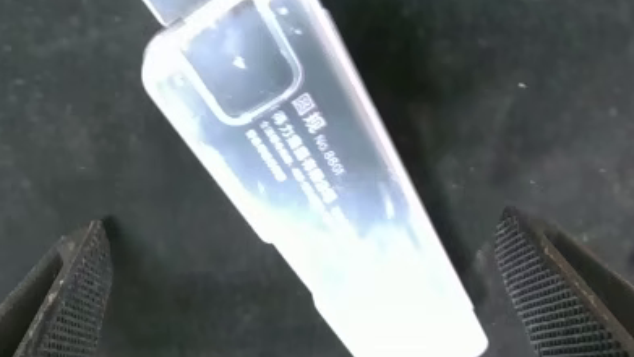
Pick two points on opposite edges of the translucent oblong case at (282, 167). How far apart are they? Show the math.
True size ≈ 3.5 cm
Endpoints: (227, 195), (380, 120)
Size in the image = √((380 - 227)² + (195 - 120)²) = 170 px
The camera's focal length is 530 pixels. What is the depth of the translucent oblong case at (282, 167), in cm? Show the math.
Depth = focal length × true size / size in the image = 530 × 3.5 / 170 = 10.9 cm
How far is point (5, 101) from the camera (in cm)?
10.6
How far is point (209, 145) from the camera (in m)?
0.105
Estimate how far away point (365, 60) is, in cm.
11.1
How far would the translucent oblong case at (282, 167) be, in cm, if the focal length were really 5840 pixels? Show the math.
Depth = focal length × true size / size in the image = 5840 × 3.5 / 170 = 120.2 cm
